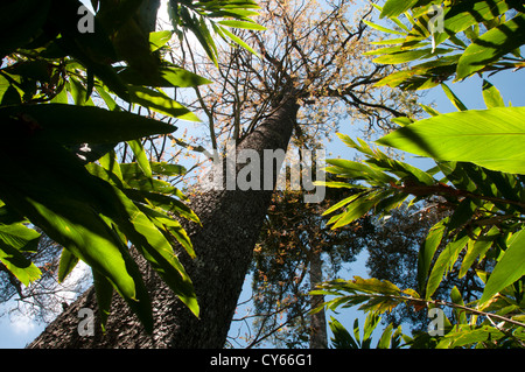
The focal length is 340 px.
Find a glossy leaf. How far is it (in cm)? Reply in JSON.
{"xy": [429, 252], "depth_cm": 92.8}
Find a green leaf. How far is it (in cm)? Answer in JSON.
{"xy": [156, 252], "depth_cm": 73.4}
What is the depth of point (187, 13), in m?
1.053
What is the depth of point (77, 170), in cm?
47.6
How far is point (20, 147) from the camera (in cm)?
47.7
